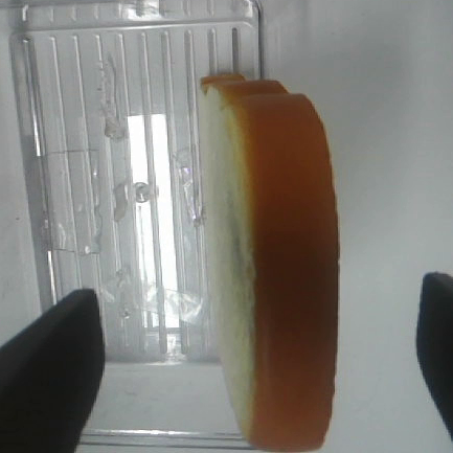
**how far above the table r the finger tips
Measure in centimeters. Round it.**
13

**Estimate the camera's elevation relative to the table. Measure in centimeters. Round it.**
25

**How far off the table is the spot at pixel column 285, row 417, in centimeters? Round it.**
13

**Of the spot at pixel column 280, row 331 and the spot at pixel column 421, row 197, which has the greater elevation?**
spot at pixel column 280, row 331

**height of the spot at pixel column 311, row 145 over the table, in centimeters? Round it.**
13

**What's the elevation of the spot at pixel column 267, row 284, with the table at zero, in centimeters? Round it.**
14

